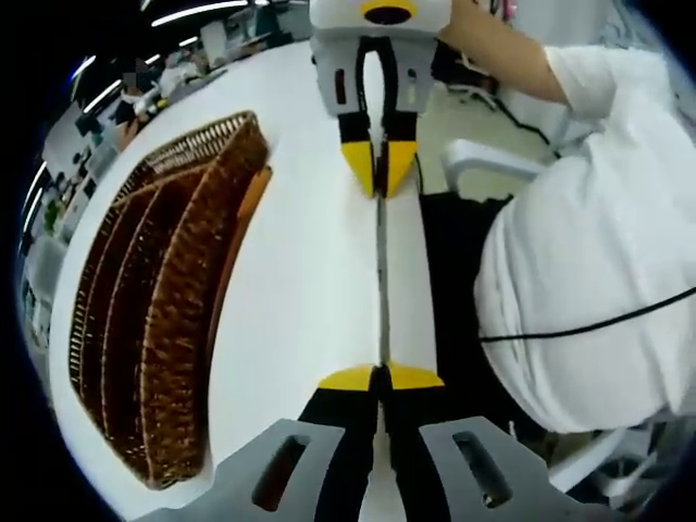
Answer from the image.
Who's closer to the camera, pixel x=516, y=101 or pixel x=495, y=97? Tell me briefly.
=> That's pixel x=516, y=101.
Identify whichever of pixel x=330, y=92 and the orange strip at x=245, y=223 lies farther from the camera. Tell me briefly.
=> It would be the orange strip at x=245, y=223.
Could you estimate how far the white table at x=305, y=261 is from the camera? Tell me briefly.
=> The camera is 152 mm from the white table at x=305, y=261.
